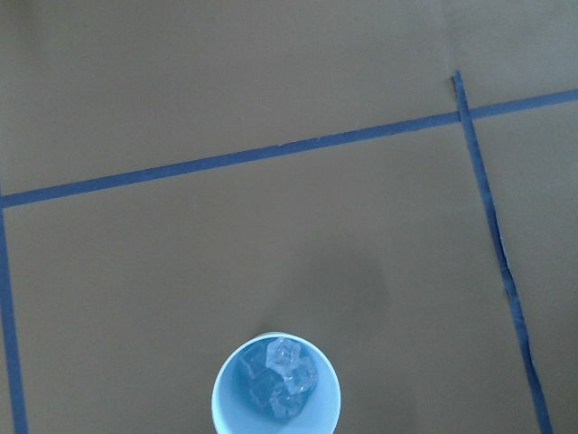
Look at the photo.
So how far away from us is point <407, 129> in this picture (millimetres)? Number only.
367
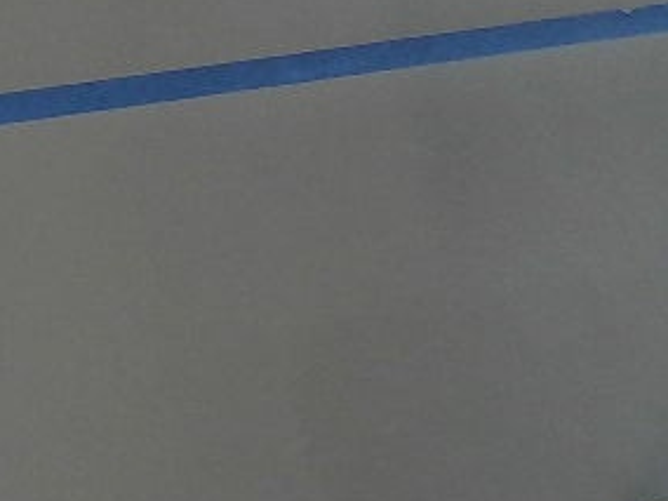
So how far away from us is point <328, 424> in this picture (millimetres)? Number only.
338
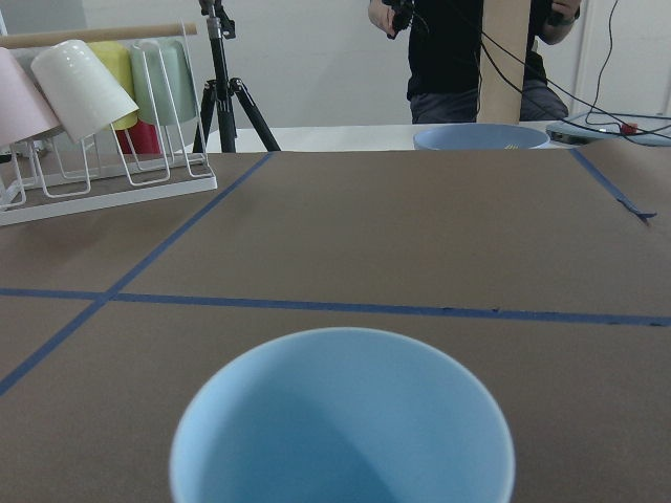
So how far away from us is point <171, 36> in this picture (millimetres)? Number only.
538
